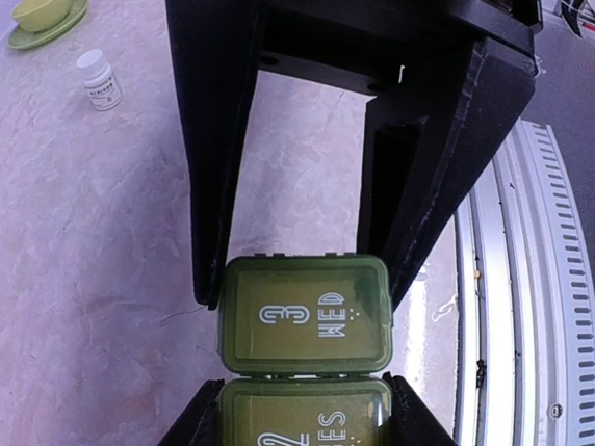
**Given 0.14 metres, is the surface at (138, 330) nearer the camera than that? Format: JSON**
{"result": false}

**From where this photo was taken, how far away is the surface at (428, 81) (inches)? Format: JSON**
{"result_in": 3.5}

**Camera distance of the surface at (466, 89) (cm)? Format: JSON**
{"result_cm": 7.1}

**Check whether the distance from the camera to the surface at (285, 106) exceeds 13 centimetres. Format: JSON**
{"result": true}

